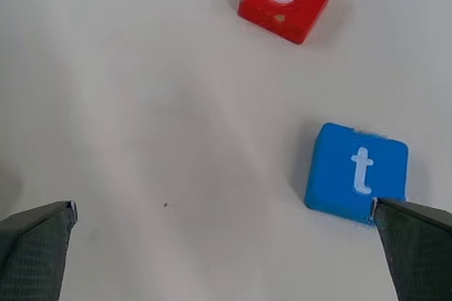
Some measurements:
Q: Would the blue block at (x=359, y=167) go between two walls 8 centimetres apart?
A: yes
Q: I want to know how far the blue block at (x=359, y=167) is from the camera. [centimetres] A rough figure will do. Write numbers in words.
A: fifteen centimetres
